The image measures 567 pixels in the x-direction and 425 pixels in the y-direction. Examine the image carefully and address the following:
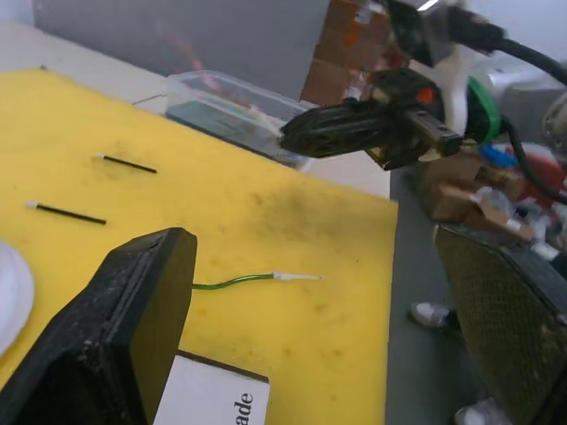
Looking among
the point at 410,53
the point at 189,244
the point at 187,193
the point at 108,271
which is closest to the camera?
the point at 108,271

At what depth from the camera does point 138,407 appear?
2.43 inches

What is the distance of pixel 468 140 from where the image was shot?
28.3 centimetres

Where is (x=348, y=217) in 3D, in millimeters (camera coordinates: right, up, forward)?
(66, -5, 373)

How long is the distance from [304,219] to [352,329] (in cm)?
12.7

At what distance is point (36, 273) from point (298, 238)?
0.186 m

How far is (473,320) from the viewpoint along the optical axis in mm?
83

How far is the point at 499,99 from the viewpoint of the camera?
280 millimetres

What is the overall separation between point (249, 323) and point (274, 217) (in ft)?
0.420

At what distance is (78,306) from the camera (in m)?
0.062

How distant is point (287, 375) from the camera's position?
0.646ft

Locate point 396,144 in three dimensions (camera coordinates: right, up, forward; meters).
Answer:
(0.079, 0.048, 0.257)

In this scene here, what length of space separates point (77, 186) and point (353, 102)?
0.714 ft

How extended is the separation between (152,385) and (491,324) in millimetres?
68

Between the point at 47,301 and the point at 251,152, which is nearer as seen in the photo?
the point at 47,301

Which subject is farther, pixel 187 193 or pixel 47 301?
pixel 187 193

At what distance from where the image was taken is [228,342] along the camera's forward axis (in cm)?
20.3

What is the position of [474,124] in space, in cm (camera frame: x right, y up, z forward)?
(14.4, 6.7, 27.6)

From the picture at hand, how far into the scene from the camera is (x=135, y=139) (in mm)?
378

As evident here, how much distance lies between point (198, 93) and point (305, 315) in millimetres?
321

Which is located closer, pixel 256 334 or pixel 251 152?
pixel 256 334

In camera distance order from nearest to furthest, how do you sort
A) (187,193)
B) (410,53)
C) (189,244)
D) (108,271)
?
(108,271) → (189,244) → (410,53) → (187,193)

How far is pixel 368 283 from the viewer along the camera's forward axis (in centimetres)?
28.7
